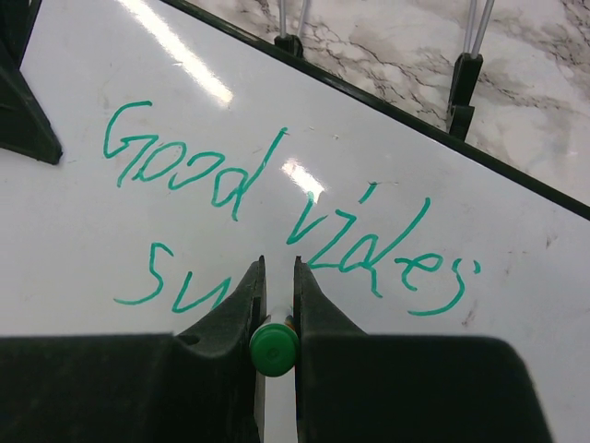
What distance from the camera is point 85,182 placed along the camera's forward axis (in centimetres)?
21.3

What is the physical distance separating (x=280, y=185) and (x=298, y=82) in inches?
2.12

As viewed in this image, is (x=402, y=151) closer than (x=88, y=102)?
Yes

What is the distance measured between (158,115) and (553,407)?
26.5 cm

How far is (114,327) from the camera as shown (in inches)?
8.72

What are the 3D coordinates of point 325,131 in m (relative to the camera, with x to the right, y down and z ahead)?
(0.015, -0.048, 0.188)

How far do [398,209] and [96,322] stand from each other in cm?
19.4

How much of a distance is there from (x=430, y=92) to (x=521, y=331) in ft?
0.664

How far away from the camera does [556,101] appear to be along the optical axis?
0.284m

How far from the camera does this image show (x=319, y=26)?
1.090 ft

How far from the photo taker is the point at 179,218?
0.207 metres

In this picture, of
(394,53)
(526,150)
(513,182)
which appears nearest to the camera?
(513,182)

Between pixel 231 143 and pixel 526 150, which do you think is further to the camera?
pixel 526 150

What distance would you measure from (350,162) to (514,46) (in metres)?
0.222

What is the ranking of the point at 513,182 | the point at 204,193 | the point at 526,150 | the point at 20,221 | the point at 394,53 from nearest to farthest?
1. the point at 513,182
2. the point at 204,193
3. the point at 20,221
4. the point at 526,150
5. the point at 394,53

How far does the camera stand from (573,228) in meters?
0.178

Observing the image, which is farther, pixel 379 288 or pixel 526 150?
pixel 526 150

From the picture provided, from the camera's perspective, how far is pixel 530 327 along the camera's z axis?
18.6 cm

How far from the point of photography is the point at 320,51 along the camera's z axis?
1.071ft

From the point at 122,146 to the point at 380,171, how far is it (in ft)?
0.479

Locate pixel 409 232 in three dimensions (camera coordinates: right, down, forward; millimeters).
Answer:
(58, 4, 188)

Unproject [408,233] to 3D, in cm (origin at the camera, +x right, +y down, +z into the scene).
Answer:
(5.8, 0.5, 18.8)

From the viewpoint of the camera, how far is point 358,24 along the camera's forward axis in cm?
32.6
